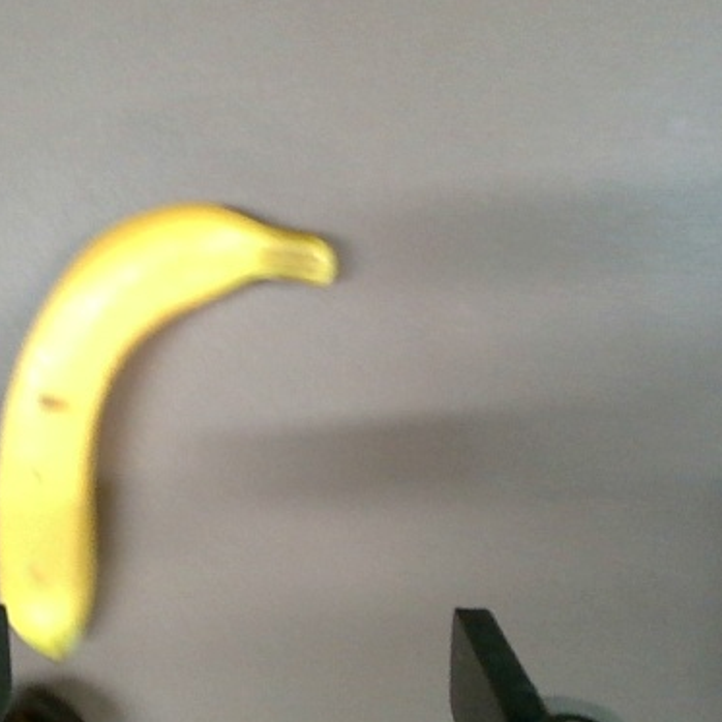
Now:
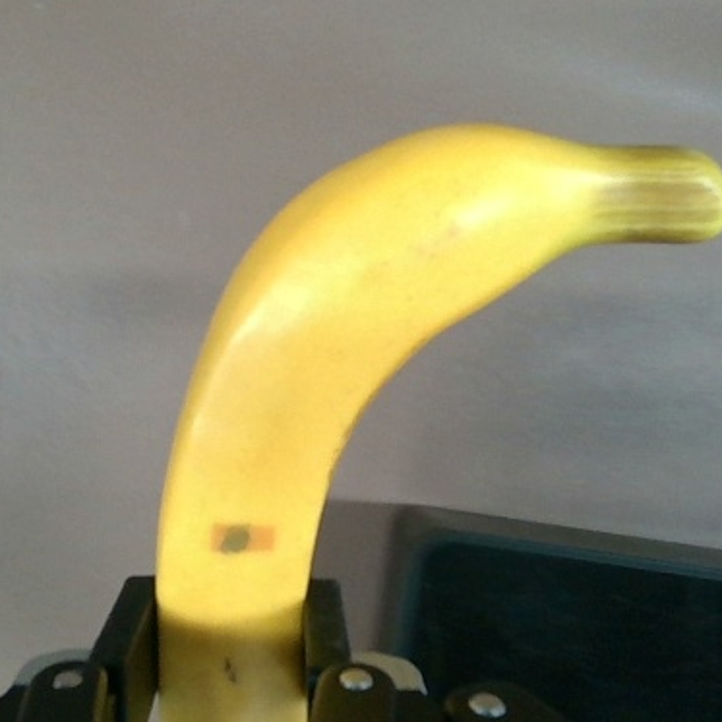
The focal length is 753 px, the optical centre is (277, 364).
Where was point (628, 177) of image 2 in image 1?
moved
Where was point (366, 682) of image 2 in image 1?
on the gripper
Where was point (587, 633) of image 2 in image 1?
out of view
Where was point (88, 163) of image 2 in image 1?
[527, 67]
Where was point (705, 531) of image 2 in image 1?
out of view
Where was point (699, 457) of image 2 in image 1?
out of view
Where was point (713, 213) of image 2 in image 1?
moved
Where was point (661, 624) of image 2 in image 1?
out of view
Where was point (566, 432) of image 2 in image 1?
out of view
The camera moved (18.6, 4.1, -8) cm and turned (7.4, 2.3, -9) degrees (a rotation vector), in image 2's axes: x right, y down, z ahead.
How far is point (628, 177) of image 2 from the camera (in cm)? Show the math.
Same point in image 1: it moved, so can't triangulate
Estimated depth ≈ 13.5 cm
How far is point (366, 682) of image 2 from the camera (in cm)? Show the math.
Same point in image 1: it moves with the camera, so can't triangulate
Estimated depth ≈ 11.8 cm
